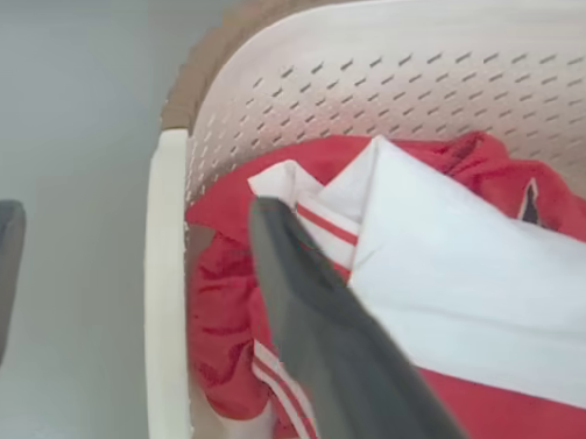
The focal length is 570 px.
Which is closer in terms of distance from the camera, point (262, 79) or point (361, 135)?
point (262, 79)

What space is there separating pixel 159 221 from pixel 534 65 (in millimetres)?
191

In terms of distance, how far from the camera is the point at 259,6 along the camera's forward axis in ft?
0.608

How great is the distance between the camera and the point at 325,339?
78 mm

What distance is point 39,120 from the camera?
0.949 ft

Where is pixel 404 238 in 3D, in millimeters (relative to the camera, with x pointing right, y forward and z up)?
(39, 229, -6)

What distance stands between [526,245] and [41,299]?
0.217 metres

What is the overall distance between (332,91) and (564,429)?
0.146 m

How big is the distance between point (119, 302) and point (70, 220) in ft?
0.163

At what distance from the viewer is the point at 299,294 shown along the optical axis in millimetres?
84

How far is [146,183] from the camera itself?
30.1 cm

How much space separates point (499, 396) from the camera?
0.761 feet

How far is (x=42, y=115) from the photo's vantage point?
0.952 ft

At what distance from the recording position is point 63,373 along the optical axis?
0.283 metres

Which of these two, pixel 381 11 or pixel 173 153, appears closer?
pixel 173 153

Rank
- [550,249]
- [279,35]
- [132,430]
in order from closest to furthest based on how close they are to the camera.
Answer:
1. [279,35]
2. [550,249]
3. [132,430]

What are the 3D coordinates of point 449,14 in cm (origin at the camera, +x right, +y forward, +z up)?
(5.7, 22.2, 7.6)
